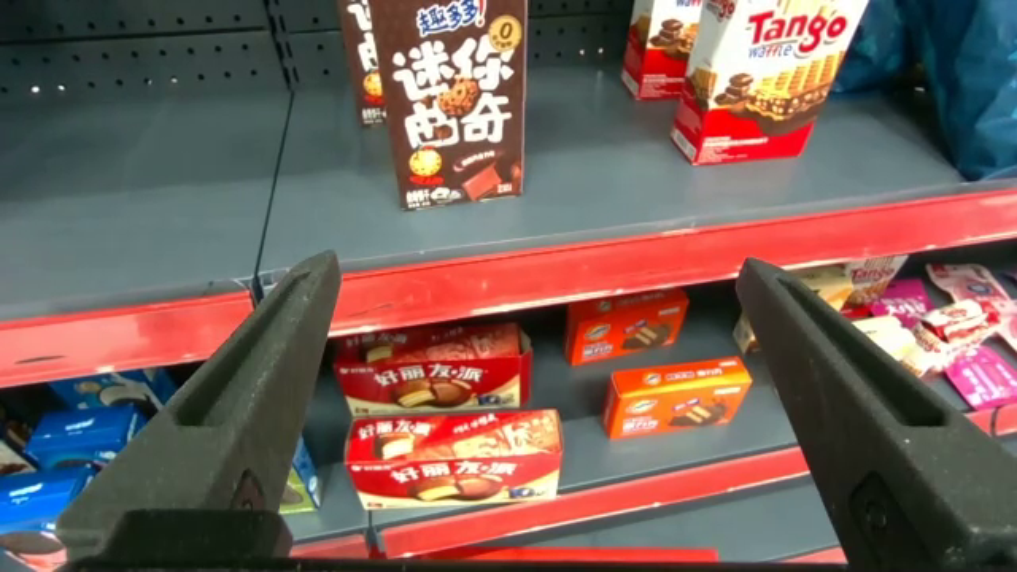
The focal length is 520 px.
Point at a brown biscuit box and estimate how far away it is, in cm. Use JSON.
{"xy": [450, 40], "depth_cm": 31.0}
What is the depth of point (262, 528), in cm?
6.4
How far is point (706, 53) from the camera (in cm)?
39.1
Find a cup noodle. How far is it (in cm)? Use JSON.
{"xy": [771, 42], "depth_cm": 36.8}
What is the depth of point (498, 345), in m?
0.678
